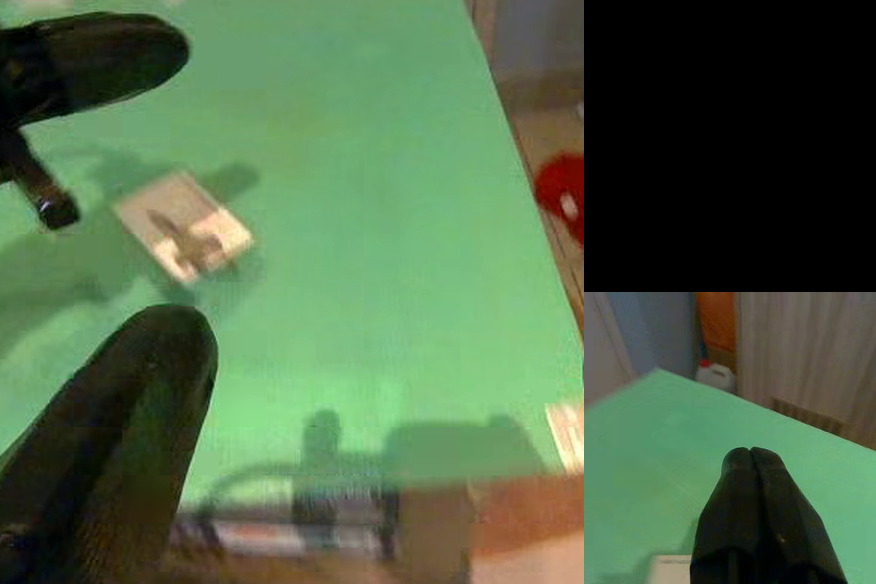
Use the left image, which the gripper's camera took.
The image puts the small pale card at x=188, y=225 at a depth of 36 cm.
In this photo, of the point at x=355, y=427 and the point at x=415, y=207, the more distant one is the point at x=415, y=207.
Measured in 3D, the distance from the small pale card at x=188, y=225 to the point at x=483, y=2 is 83 cm.
